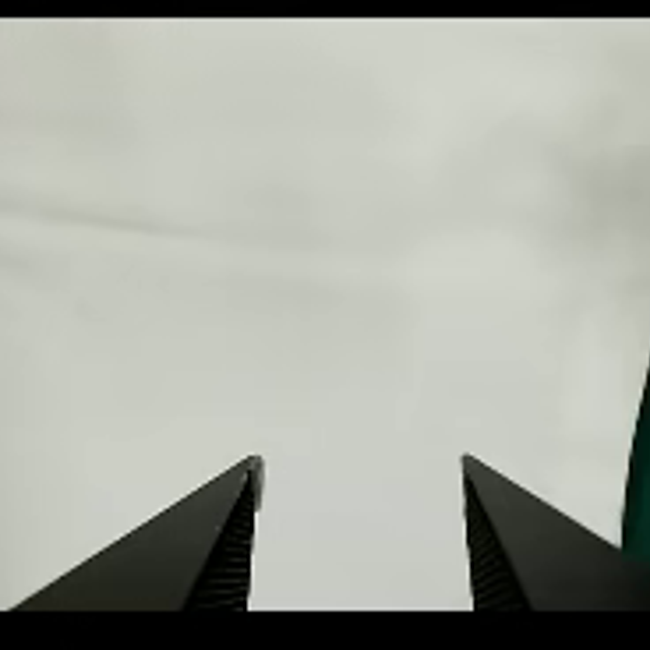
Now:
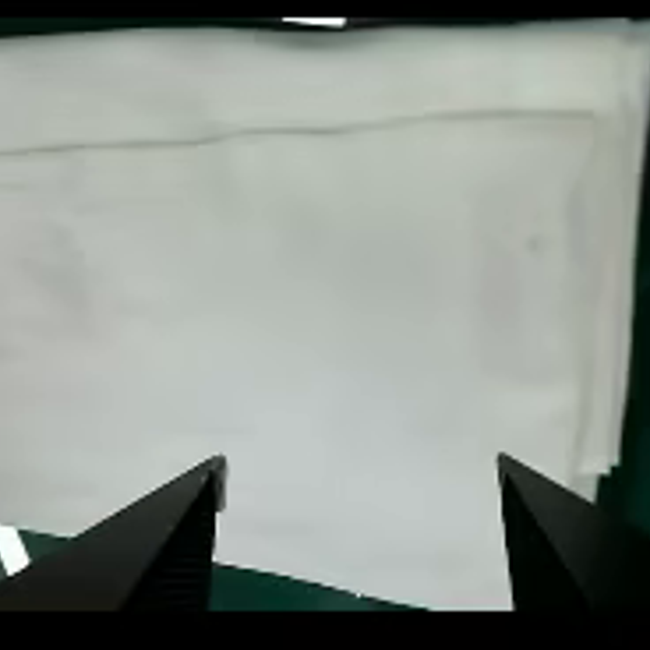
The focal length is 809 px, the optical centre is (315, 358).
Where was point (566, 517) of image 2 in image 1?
on the gripper
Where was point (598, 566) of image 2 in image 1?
on the gripper
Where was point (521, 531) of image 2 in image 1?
on the gripper
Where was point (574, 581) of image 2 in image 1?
on the gripper
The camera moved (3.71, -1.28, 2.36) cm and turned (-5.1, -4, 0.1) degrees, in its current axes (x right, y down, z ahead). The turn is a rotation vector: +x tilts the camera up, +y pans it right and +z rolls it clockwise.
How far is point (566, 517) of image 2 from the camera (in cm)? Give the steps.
Same point in image 1: it moves with the camera, so can't triangulate
Estimated depth ≈ 13.1 cm
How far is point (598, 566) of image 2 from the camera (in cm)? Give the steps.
Same point in image 1: it moves with the camera, so can't triangulate
Estimated depth ≈ 11.4 cm
